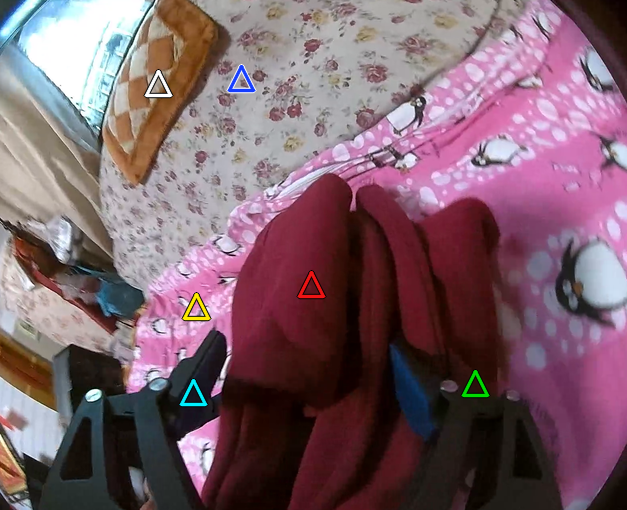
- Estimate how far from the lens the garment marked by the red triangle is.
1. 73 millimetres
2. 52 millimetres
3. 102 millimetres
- 3
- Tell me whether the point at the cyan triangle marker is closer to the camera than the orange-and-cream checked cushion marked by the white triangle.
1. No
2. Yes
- 2
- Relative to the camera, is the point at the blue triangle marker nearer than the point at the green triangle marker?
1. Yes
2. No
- 2
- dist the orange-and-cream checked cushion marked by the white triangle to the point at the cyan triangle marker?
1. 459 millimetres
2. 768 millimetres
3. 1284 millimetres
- 1
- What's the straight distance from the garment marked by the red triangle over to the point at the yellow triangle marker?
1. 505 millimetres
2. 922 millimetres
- 1
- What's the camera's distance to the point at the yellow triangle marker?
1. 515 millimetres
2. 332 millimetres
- 1
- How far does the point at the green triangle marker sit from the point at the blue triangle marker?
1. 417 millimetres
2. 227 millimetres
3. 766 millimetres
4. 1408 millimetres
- 1
